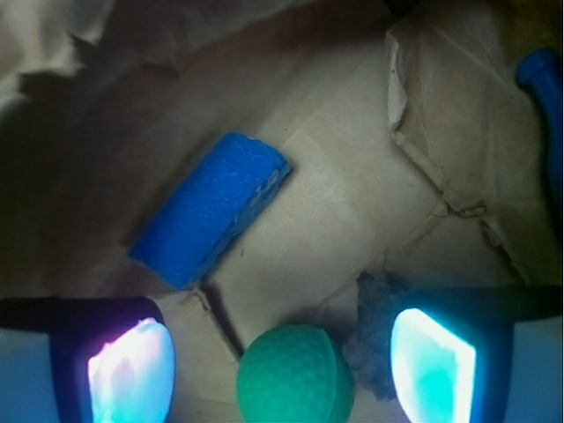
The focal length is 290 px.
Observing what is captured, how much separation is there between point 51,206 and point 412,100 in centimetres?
13.9

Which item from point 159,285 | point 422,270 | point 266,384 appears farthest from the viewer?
point 159,285

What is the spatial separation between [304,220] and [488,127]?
8.0 centimetres

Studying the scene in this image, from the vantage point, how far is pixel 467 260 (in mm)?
106

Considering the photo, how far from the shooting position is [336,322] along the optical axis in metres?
0.118

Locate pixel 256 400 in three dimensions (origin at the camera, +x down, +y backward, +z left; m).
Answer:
(0.058, -0.088, 0.004)

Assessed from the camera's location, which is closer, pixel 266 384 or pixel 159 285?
pixel 266 384

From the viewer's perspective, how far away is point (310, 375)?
86 millimetres

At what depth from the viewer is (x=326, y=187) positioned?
4.80 inches

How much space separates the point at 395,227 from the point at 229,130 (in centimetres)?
8.1

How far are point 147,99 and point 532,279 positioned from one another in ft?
0.528

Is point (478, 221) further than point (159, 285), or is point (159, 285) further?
point (159, 285)

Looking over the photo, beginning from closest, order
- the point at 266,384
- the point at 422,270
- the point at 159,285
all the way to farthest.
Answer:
the point at 266,384 < the point at 422,270 < the point at 159,285

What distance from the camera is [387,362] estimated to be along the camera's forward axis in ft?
0.278

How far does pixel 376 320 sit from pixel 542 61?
0.107 meters

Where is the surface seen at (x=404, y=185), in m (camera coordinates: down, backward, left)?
(-0.012, -0.114, -0.054)

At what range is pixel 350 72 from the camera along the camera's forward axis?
0.120 metres

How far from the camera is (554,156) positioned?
90 millimetres

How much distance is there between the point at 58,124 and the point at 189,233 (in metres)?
0.058

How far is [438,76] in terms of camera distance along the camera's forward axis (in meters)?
0.109

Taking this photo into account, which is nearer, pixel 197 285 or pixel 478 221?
pixel 478 221

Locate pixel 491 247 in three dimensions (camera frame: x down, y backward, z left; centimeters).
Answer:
(1.2, -10.4, -8.4)

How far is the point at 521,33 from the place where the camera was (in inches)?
3.87
